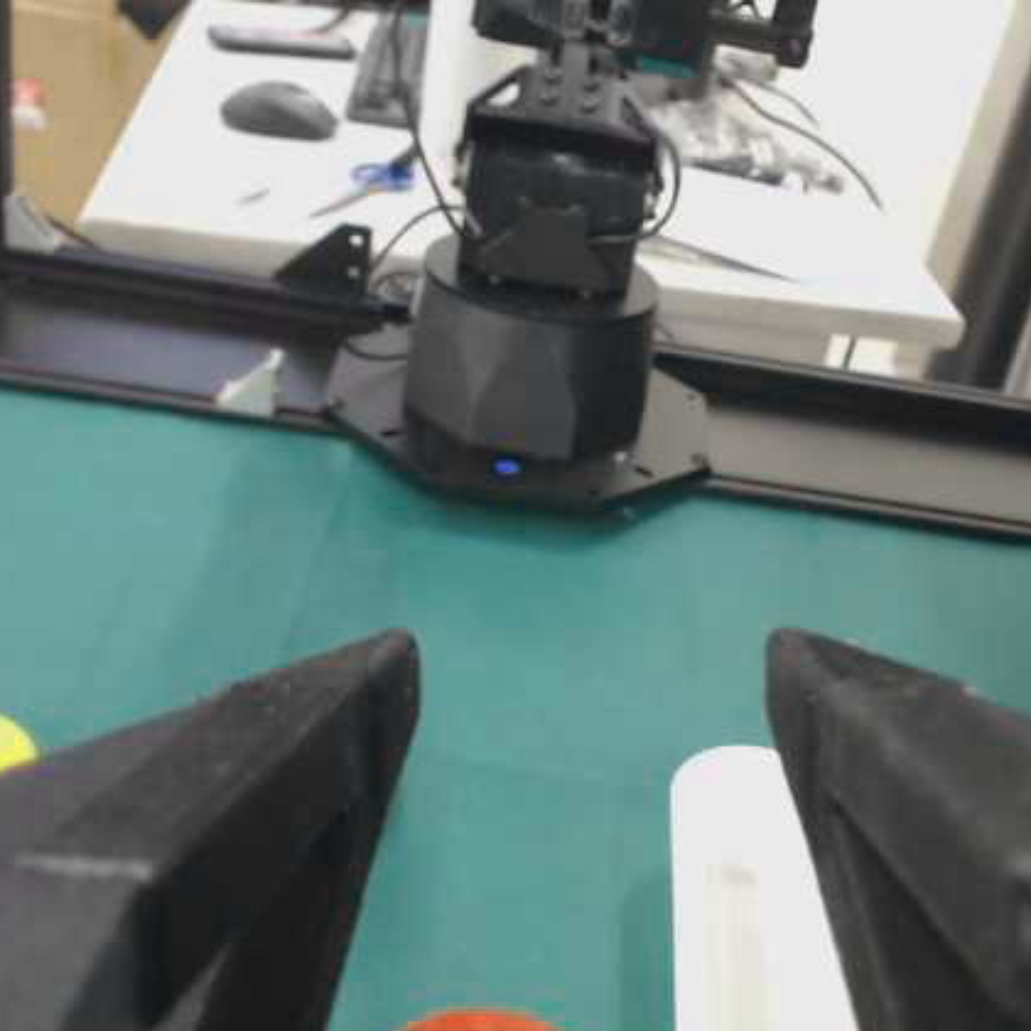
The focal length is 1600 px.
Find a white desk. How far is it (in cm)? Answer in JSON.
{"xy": [310, 175], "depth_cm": 144.6}
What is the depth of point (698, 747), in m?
0.13
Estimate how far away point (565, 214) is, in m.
0.74
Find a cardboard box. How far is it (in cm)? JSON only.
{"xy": [60, 104], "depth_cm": 199.8}
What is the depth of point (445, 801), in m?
0.12
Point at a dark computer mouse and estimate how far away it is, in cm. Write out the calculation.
Location: (281, 106)
Endpoints: (222, 104), (334, 115)
Apparent size = sqrt((334 - 222)^2 + (115 - 104)^2) = 113 px
Actual size: about 10.7 cm
Distance = focal length * actual size / apparent size = 1600 * 10.7 / 113 = 151.5 cm
